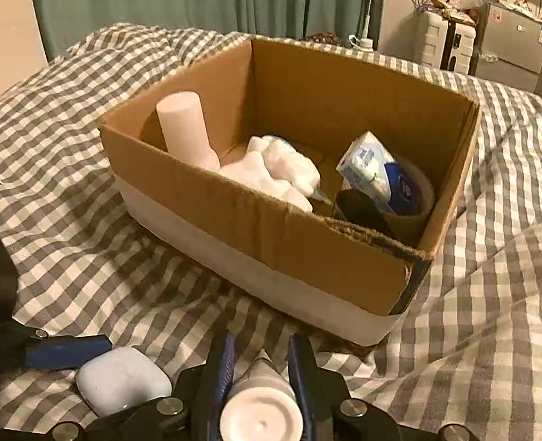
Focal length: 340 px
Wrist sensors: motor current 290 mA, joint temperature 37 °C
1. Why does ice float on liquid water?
Ice floats because it is less dense than liquid water.
2. What's the camera depth reading for the pale cylinder @ (183, 129)?
232 mm
3. Give the depth of the white tube @ (261, 422) relative to the camera.
72 mm
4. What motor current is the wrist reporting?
The wrist reports a motor current of 290 mA.
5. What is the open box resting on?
A checkered cloth
6. From this vantage point, how far off is the blue-white packet @ (367, 163)?
253 mm
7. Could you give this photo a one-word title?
Unpacking
8. distance camera the case @ (125, 380)
157 mm
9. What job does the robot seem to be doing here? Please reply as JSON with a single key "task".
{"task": "putting items into or taking them out of an open container"}
